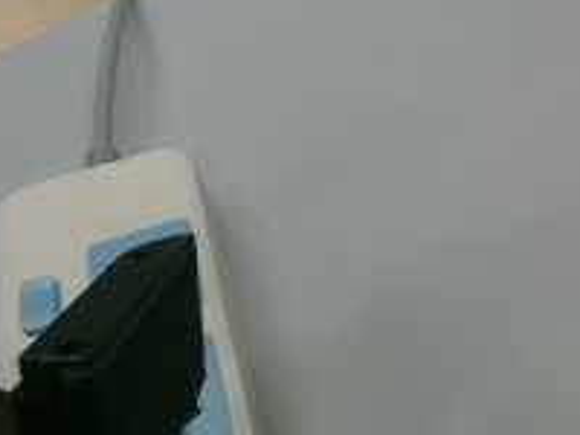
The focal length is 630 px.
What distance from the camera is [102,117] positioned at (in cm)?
25.8

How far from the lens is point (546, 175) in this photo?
23.5 cm

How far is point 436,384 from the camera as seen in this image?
0.199 meters

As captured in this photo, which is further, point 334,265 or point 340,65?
point 340,65

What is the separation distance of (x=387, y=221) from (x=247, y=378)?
7.9 cm

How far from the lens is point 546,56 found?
10.56 inches

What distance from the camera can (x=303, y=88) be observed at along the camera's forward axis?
0.277 metres

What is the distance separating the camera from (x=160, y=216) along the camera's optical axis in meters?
0.214

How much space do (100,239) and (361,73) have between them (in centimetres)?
13.3

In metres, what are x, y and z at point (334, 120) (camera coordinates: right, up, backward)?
(0.019, 0.041, -0.264)

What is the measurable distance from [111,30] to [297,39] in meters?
0.081

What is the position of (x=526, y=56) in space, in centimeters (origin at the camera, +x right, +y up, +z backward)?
(10.5, 7.1, -26.9)

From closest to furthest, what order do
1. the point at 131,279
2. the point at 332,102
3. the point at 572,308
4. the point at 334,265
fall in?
the point at 131,279
the point at 572,308
the point at 334,265
the point at 332,102

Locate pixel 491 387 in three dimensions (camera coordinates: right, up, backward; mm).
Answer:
(65, -54, -195)

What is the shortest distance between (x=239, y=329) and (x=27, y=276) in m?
0.069

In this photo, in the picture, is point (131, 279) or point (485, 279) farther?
point (485, 279)

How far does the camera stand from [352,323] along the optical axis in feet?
0.703

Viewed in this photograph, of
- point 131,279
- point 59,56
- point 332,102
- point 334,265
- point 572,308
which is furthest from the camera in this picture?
point 59,56

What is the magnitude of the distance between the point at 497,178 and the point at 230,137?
0.110 metres

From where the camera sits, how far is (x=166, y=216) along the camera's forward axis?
0.214 m

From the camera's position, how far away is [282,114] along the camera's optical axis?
0.271 m

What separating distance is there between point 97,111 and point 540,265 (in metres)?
0.180

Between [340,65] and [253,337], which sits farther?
[340,65]
